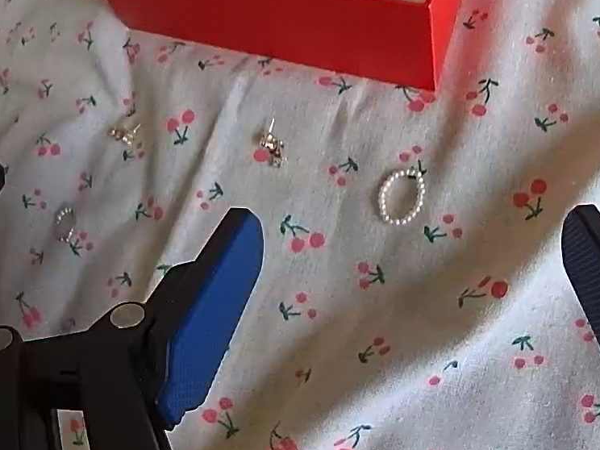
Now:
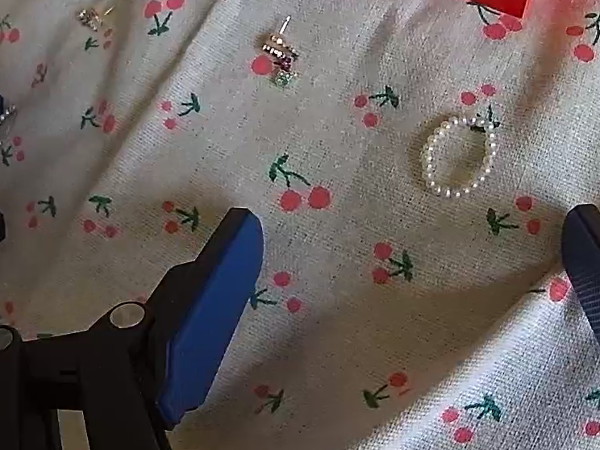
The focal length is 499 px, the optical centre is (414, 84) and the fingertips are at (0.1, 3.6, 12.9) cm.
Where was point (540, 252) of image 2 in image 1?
[465, 248]
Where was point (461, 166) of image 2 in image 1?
[404, 203]
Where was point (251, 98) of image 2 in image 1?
[257, 180]
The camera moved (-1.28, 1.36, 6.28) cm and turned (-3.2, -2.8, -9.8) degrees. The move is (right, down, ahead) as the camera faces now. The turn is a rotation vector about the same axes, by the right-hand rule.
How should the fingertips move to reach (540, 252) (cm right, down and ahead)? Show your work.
Same point in image 1: (465, 248)
Lens distortion: too large to triangulate
Estimated depth ≈ 11.0 cm
Right of the camera ≈ 3.0 cm
Down from the camera ≈ 3.9 cm
From the fingertips = (right, down, depth) - fingertips = (3.0, 3.9, 11.0) - (0.1, 3.6, 12.9) = (2.9, 0.3, -1.9) cm
Would closing now pinch that exact spot? maybe
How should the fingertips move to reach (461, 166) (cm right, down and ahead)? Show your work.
Same point in image 1: (404, 203)
Lens distortion: small
Corrected for the turn = (404, 203) rotated by (3.2, 2.8, 9.8) degrees = (411, 173)
Disparity in x = 411 - 461 = -50 px
Pixels from centre = 411 - 414 = -3 px
Depth = (focal length × move right - pixels from centre × move ahead) / disparity = (499 × (-1.28) - (-3) × 6.28) / (-50) = (-638.72 - (-18.84)) / (-50) = -619.88 / (-50) = 12.4 cm
Right of the camera = (x - centre x) × depth / focal length = (461 - 414) × 12.4 / 499 = 1.2 cm
Down from the camera = (y - centre y) × depth / focal length = (166 - 84) × 12.4 / 499 = 2.0 cm
From the fingertips = (right, down, depth) - fingertips = (1.2, 2.0, 12.4) - (0.1, 3.6, 12.9) = (1.1, -1.6, -0.5) cm
Would closing now pinch that exact spot? maybe
